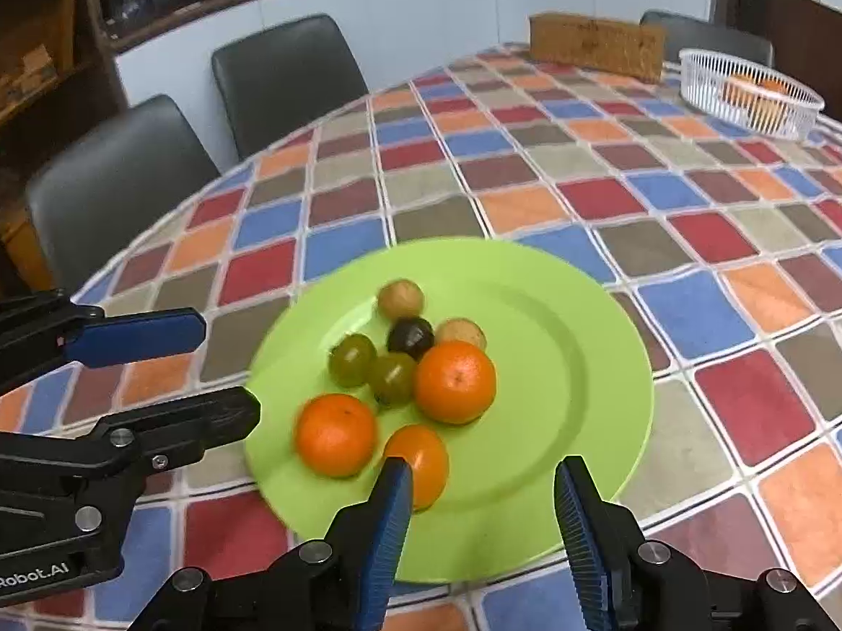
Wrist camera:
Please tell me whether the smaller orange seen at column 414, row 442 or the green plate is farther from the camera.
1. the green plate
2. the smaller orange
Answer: 1
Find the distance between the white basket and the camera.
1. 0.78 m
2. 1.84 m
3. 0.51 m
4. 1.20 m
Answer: 3
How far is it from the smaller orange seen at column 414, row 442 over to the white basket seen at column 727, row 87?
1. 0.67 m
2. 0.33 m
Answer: 1
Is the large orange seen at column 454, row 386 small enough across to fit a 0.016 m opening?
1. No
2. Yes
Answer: 1
